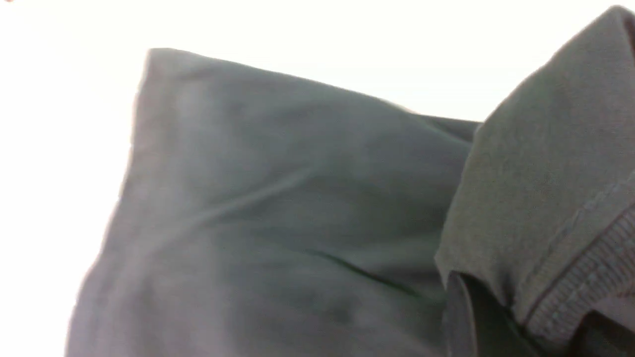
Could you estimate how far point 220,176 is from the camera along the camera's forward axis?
0.295 m

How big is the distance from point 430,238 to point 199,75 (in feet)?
0.631

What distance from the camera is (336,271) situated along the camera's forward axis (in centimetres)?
27.0

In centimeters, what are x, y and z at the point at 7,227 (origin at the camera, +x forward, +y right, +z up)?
(33.7, -23.9, -3.0)

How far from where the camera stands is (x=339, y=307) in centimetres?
26.5

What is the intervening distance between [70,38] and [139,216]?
0.146 m

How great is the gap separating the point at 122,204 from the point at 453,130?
0.231 metres

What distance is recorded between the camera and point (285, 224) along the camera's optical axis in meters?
0.281

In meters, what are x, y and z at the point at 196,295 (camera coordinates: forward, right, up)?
(0.285, -0.082, -0.069)

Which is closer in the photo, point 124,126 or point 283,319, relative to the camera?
point 283,319

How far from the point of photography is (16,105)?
341 millimetres

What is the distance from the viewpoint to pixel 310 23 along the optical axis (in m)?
0.305

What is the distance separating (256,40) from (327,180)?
112mm

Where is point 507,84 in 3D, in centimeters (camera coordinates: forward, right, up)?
(27.9, 11.1, 6.3)

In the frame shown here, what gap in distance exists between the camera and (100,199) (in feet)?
1.063

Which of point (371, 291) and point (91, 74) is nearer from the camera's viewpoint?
point (371, 291)

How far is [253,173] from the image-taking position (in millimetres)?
292

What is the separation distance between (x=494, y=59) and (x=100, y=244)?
294 mm

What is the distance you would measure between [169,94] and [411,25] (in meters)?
0.173

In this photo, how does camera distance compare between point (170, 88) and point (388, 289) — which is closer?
point (388, 289)

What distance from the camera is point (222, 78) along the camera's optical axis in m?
0.312
